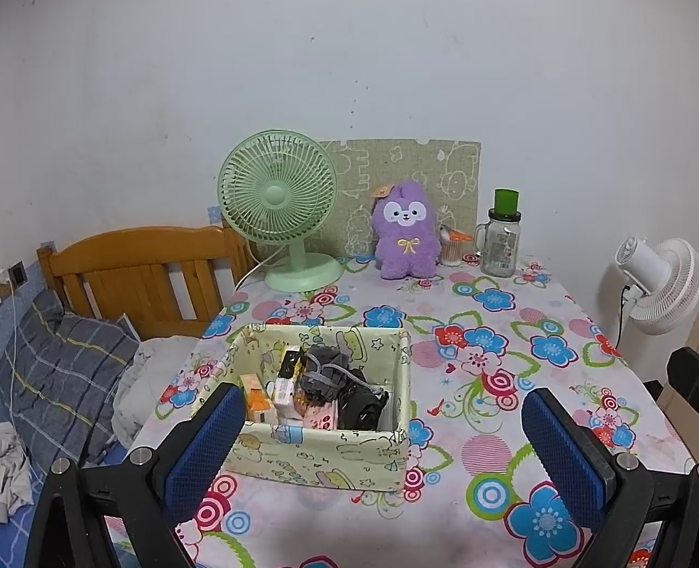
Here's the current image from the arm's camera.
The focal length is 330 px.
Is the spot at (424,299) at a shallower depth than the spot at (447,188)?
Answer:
yes
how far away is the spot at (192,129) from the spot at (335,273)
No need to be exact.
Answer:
about 52 cm
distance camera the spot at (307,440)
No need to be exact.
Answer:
about 25 cm
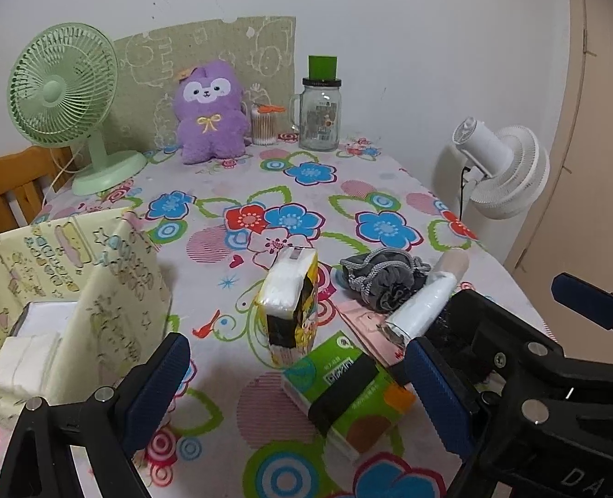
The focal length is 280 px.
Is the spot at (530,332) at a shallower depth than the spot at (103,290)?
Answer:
yes
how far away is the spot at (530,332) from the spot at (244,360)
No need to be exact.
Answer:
about 18 cm
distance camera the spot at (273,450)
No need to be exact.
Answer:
about 14 cm
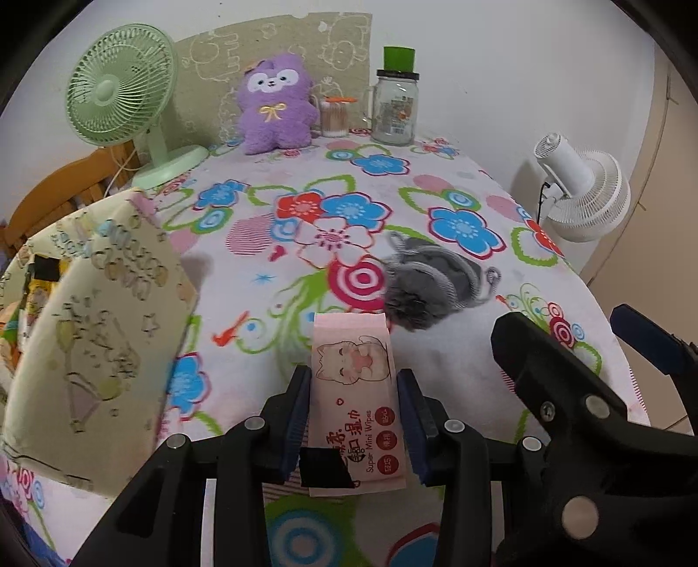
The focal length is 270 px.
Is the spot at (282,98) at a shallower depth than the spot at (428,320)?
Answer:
no
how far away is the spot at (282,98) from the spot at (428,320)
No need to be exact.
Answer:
about 42 cm
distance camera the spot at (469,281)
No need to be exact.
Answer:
about 14 cm
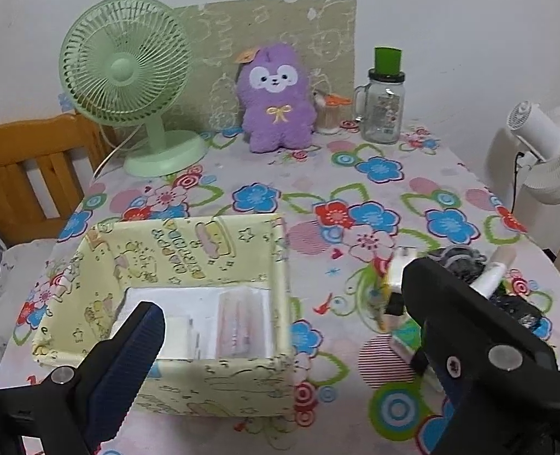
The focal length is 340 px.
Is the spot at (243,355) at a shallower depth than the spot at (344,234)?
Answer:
yes
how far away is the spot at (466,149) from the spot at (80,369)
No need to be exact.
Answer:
about 98 cm
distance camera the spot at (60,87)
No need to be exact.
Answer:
about 60 cm
